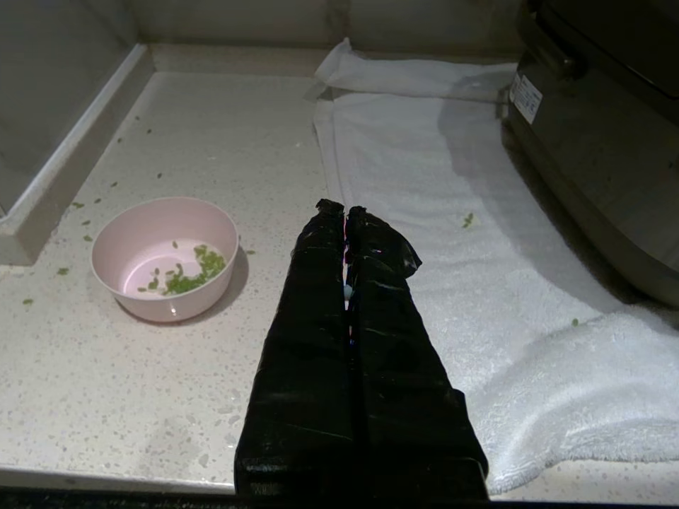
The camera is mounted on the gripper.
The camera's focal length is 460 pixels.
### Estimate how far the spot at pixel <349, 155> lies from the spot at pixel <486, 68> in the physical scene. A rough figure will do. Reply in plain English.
distance from the spot at pixel <486, 68> to the spot at pixel <349, 155> is roughly 27 cm

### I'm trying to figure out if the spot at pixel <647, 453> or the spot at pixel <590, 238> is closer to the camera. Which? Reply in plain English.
Of the spot at pixel <647, 453> and the spot at pixel <590, 238>, the one in front from the camera's view is the spot at pixel <647, 453>.

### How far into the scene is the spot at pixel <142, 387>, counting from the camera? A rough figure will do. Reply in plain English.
The distance between the lens and the spot at pixel <142, 387> is 33 cm.

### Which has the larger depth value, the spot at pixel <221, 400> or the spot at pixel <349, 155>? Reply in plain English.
Comparing the spot at pixel <221, 400> with the spot at pixel <349, 155>, the object at greater depth is the spot at pixel <349, 155>.

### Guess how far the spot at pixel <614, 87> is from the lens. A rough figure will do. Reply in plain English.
In this image, the depth of the spot at pixel <614, 87> is roughly 37 cm.

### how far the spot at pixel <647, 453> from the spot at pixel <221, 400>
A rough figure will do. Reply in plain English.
The distance from the spot at pixel <647, 453> to the spot at pixel <221, 400> is 29 cm.

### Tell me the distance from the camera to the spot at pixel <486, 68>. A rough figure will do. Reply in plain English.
The spot at pixel <486, 68> is at a depth of 67 cm.

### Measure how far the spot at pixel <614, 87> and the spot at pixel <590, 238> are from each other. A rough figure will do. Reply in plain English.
The straight-line distance between the spot at pixel <614, 87> and the spot at pixel <590, 238> is 12 cm.

